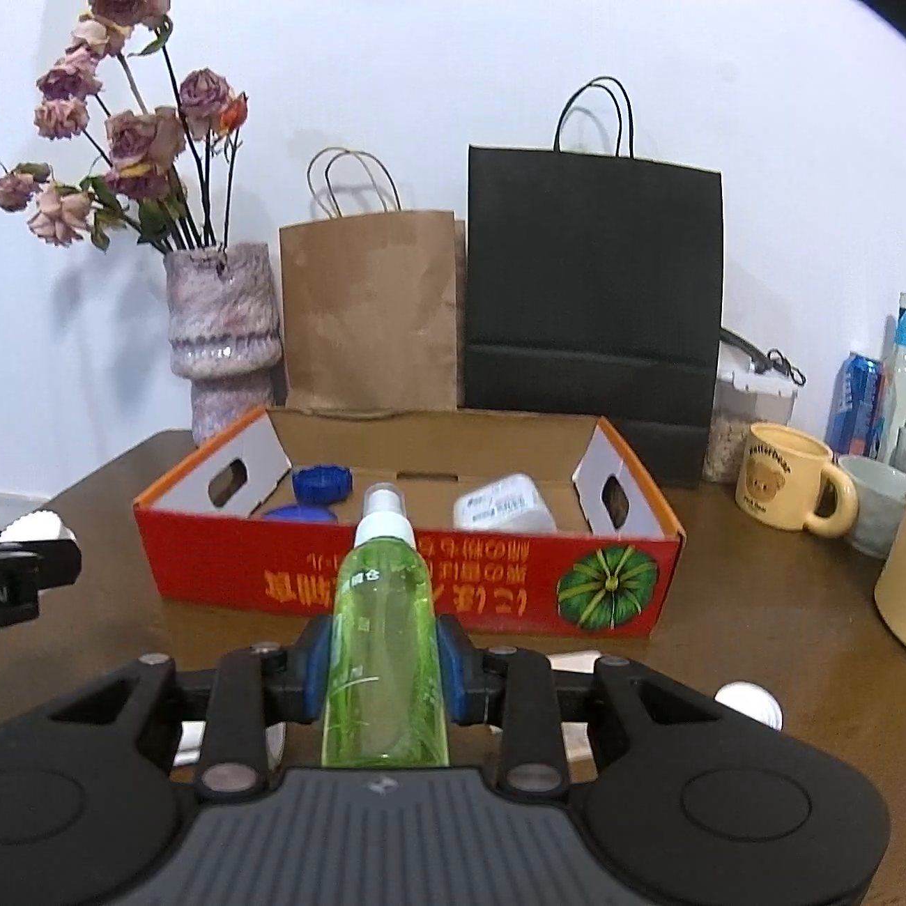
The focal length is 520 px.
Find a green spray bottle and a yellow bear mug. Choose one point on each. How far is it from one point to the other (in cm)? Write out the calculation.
Green spray bottle: pixel (384, 642), depth ≈ 12.4 cm
Yellow bear mug: pixel (792, 481), depth ≈ 36.9 cm
Offset in the image plane ≈ 37.8 cm
Depth offset = 36.9 - 12.4 = 24.5 cm
Distance = √(offset in the image plane² + depth offset²) = √(37.8² + 24.5²) = 45.0 cm
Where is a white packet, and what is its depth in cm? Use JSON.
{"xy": [506, 513], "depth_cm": 32.1}
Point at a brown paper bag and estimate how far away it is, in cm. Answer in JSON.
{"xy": [373, 314], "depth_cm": 53.0}
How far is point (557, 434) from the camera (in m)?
0.462
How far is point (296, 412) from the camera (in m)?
0.499
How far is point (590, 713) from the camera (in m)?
0.086
